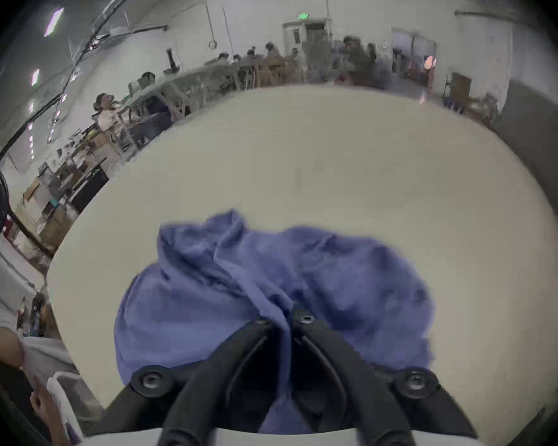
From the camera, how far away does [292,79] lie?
3914mm

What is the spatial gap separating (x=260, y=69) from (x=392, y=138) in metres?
4.452

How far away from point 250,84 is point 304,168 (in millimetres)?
4884

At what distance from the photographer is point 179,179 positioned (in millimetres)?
354

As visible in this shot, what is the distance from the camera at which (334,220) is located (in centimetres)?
22.3

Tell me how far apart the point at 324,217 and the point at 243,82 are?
16.985 ft

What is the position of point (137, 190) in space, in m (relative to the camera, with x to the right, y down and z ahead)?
(-0.367, -0.087, 0.373)

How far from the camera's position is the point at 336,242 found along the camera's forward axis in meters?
0.201

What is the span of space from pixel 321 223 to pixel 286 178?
0.115 metres

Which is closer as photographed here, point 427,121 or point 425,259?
point 425,259

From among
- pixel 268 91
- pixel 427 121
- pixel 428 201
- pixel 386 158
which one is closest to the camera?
pixel 428 201

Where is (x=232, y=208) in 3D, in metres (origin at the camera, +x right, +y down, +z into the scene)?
(-0.067, -0.021, 0.258)

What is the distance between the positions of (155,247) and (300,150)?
32.7 centimetres

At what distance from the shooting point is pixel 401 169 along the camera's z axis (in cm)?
28.5

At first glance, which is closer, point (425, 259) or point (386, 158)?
point (425, 259)

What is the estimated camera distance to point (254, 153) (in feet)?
1.211

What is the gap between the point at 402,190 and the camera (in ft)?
0.819

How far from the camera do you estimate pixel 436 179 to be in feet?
0.857

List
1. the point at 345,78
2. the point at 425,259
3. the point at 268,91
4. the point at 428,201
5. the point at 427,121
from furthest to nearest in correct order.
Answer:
the point at 345,78
the point at 268,91
the point at 427,121
the point at 428,201
the point at 425,259

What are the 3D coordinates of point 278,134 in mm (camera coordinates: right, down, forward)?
(-2, -223, 422)

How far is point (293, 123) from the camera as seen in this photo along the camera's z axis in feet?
1.522

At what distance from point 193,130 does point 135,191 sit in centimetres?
34.0

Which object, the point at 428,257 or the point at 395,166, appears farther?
the point at 395,166
